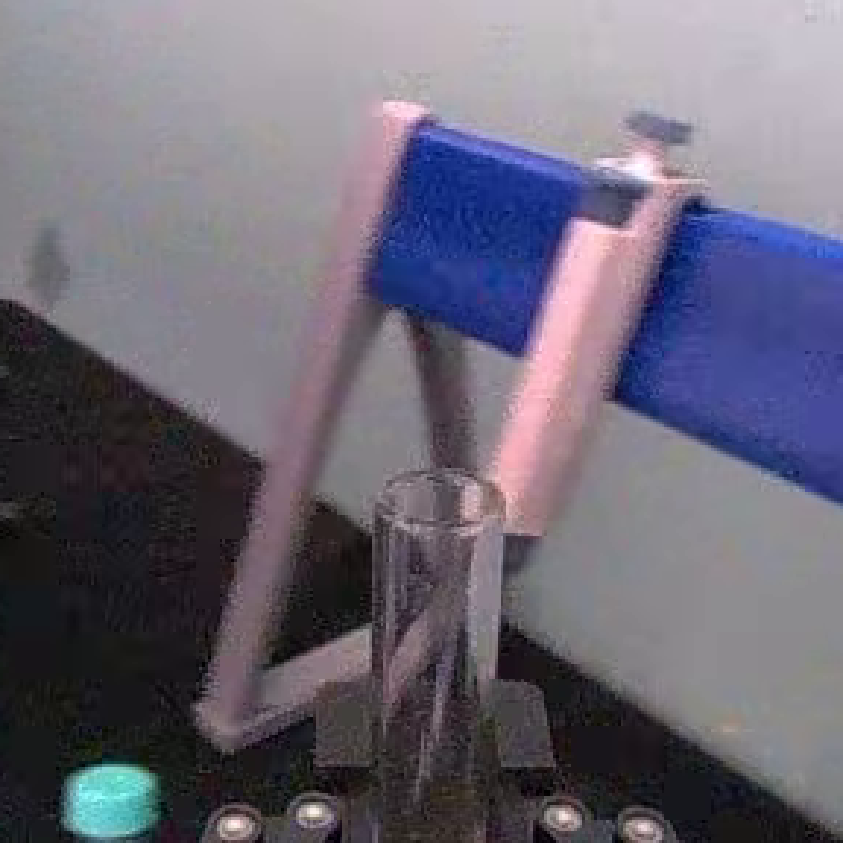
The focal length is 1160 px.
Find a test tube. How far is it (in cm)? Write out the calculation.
Pixel: (446, 499)
Edge pixels: (377, 707), (488, 712)
Apparent size = sqrt((488 - 377)^2 + (712 - 707)^2) = 111 px
Physical size: about 1.4 cm
Depth = focal length * physical size / apparent size = 1160 * 1.4 / 111 = 14.6 cm
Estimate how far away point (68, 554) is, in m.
0.63
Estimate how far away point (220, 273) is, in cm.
74.3
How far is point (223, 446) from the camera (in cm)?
75.8
